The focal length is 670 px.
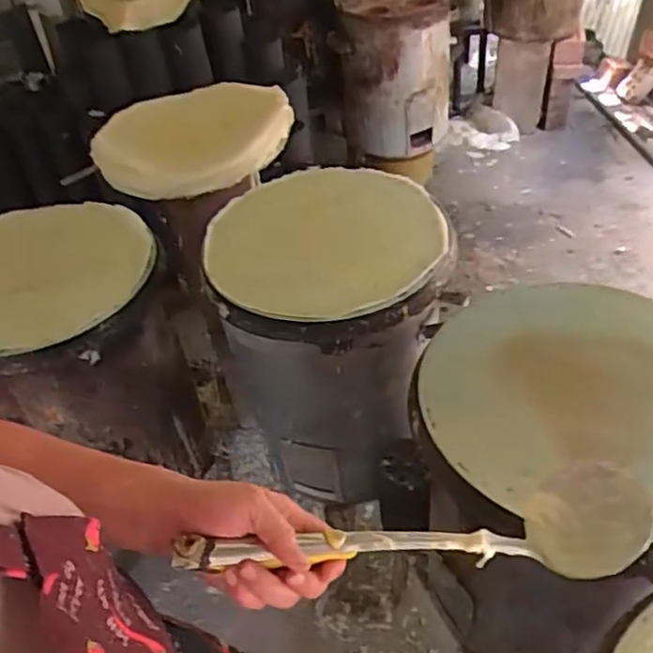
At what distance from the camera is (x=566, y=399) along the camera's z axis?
0.81m

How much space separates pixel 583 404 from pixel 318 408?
438mm

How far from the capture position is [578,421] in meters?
0.78

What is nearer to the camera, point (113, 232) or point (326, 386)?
point (326, 386)

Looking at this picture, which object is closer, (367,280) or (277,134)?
(367,280)

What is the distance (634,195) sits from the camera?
7.959ft

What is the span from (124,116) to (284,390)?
0.79m

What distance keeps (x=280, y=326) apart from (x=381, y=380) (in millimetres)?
200

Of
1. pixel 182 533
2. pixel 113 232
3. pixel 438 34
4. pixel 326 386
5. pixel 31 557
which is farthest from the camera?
pixel 438 34

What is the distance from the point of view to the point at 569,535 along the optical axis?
1.748 ft

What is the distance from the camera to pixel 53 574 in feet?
0.99

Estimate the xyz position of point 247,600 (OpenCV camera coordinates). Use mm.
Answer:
(-51, 178, 433)

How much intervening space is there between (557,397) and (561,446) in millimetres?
73

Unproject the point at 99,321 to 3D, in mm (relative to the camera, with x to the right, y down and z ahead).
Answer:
(-340, -8, 1003)

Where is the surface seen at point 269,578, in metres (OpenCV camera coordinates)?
(-0.037, 0.164, 0.436)

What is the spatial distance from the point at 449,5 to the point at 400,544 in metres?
2.07

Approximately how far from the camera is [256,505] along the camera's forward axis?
44.0cm

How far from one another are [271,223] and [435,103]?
4.026ft

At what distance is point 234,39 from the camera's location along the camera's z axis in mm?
1805

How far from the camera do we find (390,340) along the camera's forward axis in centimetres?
101.2

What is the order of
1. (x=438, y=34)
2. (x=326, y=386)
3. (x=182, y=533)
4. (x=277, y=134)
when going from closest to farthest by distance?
(x=182, y=533)
(x=326, y=386)
(x=277, y=134)
(x=438, y=34)

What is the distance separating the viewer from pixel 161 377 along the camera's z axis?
1161 mm

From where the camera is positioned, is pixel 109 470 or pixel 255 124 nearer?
pixel 109 470
